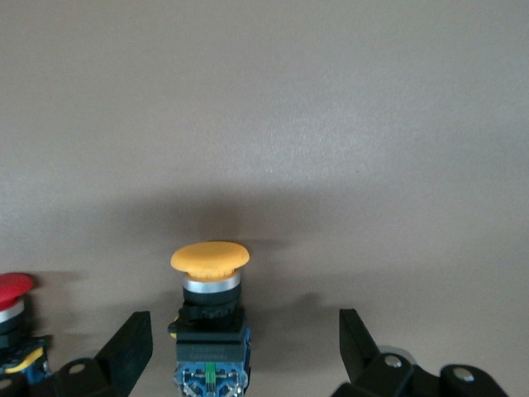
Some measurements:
Q: To keep the yellow button located at 211,259 from colliding with the red button located at 12,289, which sideways direction in the image should it not be moved, right or left?
A: left
Q: In a left-right flipped copy of this picture, which side would the red button located at 12,289 be on relative to the yellow button located at 211,259, left or right?
A: right
